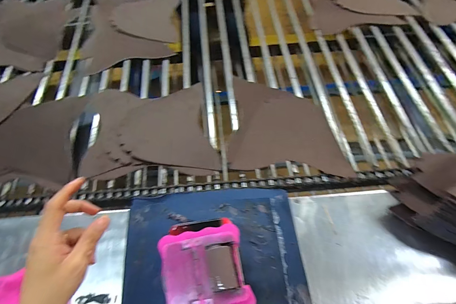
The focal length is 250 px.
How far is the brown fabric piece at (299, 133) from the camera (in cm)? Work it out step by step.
Edge pixels: (229, 165), (350, 165)
Physical size ≈ 28.9 cm
Size in pixels = 350 − 229 = 121 px
Distance = focal length × physical size / size in pixels = 250 × 28.9 / 121 = 59.7 cm
